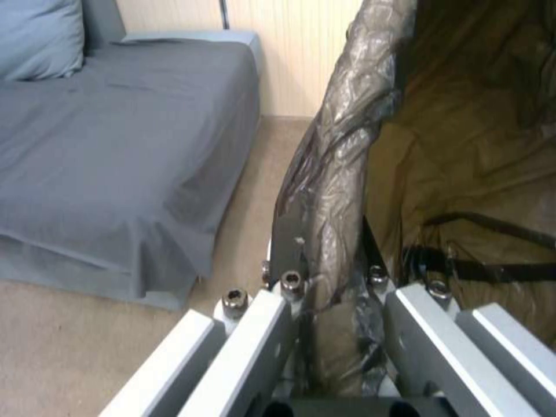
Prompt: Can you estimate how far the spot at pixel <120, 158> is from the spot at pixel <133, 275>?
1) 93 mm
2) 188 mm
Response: 2)

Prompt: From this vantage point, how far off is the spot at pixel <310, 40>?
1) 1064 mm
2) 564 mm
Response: 1)

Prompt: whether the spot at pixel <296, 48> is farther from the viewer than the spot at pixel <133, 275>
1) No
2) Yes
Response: 2)

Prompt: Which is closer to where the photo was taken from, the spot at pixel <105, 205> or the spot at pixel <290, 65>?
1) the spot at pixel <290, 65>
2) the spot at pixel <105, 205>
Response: 2)

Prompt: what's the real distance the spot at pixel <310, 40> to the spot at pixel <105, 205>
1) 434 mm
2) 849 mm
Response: 2)

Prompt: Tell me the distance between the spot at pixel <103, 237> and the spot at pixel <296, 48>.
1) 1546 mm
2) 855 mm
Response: 2)

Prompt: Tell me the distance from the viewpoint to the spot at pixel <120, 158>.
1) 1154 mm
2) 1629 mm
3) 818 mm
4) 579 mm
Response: 4)

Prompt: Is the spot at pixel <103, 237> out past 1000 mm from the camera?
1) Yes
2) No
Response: 2)

